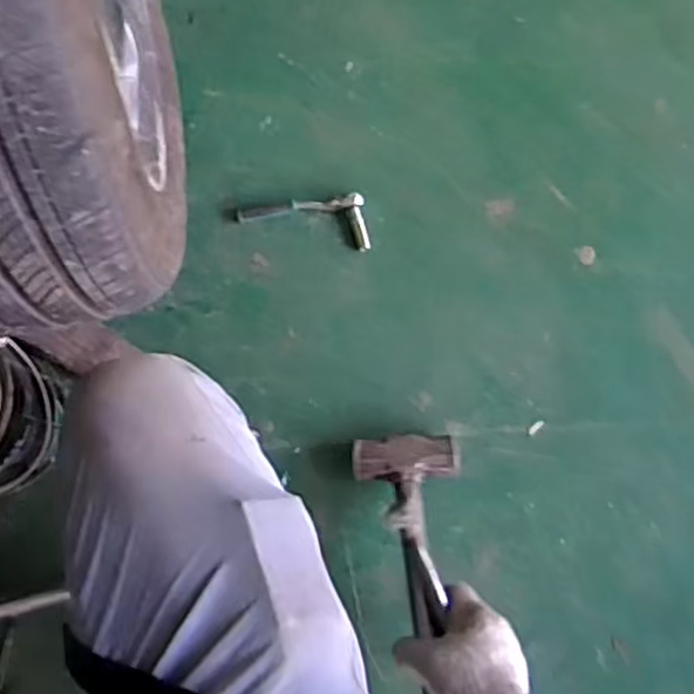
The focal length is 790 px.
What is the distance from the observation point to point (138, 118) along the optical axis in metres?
0.728

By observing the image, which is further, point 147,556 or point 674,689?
point 674,689

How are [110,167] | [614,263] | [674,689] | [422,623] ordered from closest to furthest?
1. [110,167]
2. [422,623]
3. [674,689]
4. [614,263]

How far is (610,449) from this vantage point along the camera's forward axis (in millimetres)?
862

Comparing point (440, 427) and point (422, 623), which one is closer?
point (422, 623)

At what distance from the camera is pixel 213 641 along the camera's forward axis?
535 mm

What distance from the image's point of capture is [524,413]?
872 millimetres

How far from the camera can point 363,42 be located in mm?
966

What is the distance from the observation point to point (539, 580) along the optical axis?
83.9cm

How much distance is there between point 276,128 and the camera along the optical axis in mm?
949

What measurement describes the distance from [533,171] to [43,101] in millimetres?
647

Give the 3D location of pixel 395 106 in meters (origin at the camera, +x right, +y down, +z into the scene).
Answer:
(0.060, -0.295, 0.944)

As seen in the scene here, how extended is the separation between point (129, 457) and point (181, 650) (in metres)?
0.145

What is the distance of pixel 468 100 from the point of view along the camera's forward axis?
3.078 feet

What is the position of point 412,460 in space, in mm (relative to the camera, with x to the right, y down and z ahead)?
(67, 115, 819)

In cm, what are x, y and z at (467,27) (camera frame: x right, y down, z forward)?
(15.0, -39.8, 95.3)

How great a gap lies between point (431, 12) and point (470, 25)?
0.172 ft

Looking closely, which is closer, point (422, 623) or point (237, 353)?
point (422, 623)

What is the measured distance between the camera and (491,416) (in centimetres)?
87.1

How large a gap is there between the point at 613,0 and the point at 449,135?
276mm

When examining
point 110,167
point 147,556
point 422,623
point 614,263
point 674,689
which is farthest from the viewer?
point 614,263

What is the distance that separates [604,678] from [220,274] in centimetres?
58.8

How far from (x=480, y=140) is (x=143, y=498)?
1.919 feet
